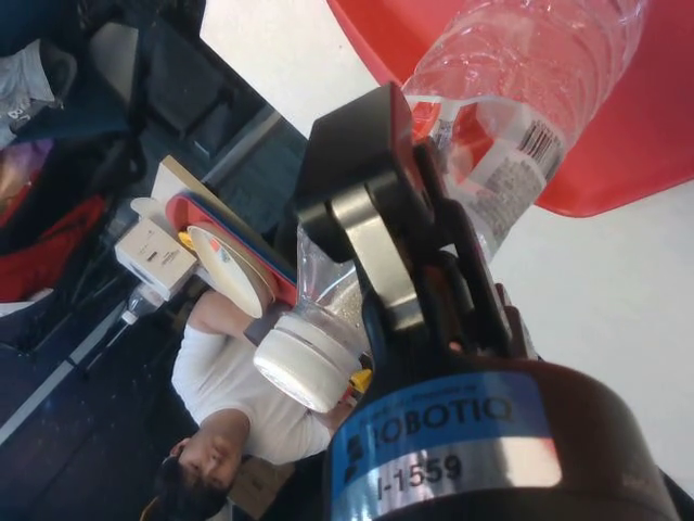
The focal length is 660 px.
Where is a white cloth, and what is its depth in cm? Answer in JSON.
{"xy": [215, 377], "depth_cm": 193.3}
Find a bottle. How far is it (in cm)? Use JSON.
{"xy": [145, 301], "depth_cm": 159.4}
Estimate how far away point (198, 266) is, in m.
1.51
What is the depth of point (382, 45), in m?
0.44
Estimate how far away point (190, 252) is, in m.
1.44
